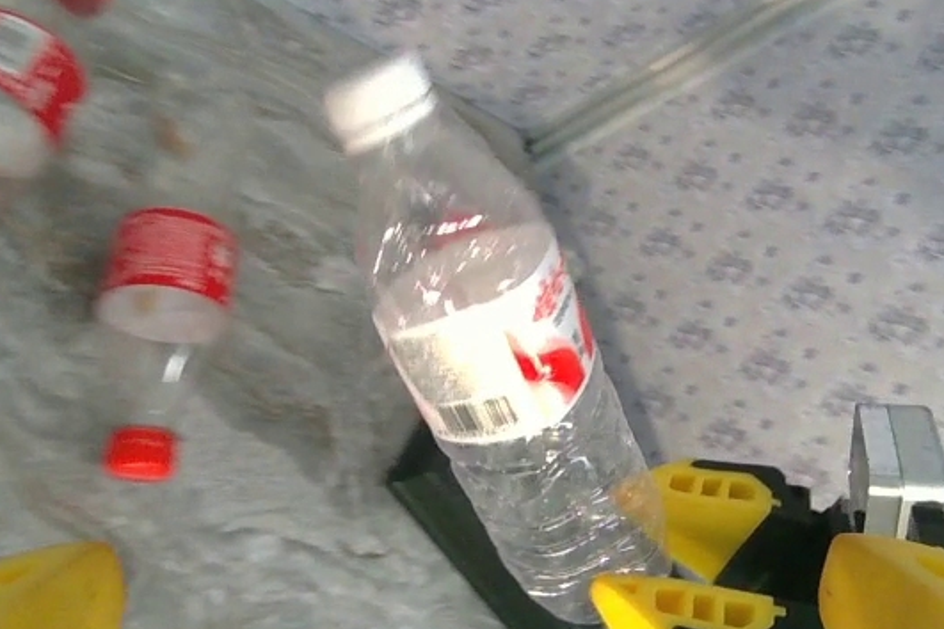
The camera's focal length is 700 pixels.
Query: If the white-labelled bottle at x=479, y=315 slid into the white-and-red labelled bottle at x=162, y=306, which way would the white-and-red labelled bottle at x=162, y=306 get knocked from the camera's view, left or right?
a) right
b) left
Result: b
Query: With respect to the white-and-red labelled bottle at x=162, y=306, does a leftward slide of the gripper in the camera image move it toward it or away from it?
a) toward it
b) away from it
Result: a
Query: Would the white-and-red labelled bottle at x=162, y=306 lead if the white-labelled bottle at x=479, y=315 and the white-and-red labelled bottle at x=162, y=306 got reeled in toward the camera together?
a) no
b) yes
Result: a
